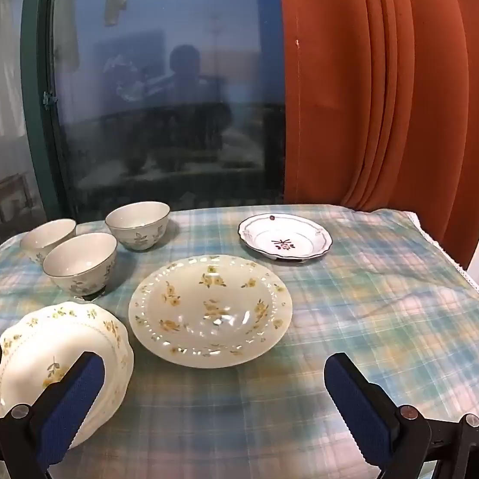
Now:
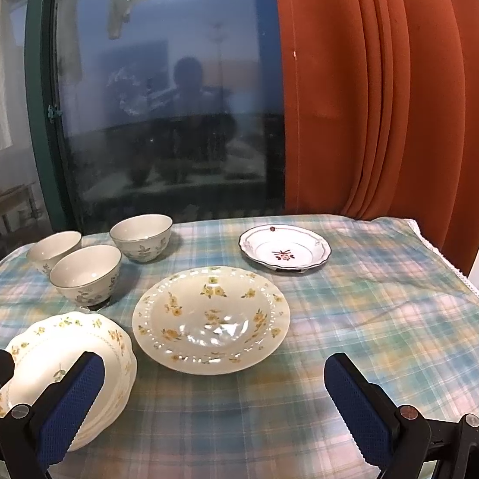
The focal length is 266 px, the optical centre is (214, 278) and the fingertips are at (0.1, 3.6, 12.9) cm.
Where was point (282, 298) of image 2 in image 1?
[284, 289]
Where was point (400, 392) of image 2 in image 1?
[403, 386]
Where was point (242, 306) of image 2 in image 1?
[242, 296]
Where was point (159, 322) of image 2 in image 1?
[157, 312]
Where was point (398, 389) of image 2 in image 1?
[401, 383]
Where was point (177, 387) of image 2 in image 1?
[175, 381]
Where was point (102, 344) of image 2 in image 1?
[98, 336]
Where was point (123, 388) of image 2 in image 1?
[119, 382]
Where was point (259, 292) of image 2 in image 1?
[259, 282]
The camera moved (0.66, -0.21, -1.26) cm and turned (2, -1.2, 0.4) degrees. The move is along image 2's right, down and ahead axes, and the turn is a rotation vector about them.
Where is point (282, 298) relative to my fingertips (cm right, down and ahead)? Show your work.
In image 1: (284, 289)
Lens distortion: small
With the camera's turn undone = (284, 289) rotated by (-2, 1.2, -0.4) degrees = (290, 298)
Disparity in x = 290 - 282 = 8 px, too small to triangulate
Depth ≈ 35.0 cm
Right of the camera ≈ 9.3 cm
Down from the camera ≈ 2.7 cm
From the fingertips = (right, down, depth) - fingertips = (9.3, 2.7, 35.0) - (0.1, 3.6, 12.9) = (9.2, -0.9, 22.1) cm
Between the fingers? no
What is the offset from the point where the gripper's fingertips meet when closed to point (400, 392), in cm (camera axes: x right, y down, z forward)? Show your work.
In image 1: (403, 386)
Lens distortion: too large to triangulate
Depth ≈ 24.0 cm
Right of the camera ≈ 22.4 cm
Down from the camera ≈ 13.7 cm
From the fingertips = (right, down, depth) - fingertips = (22.4, 13.7, 24.0) - (0.1, 3.6, 12.9) = (22.3, 10.1, 11.1) cm
Between the fingers? no
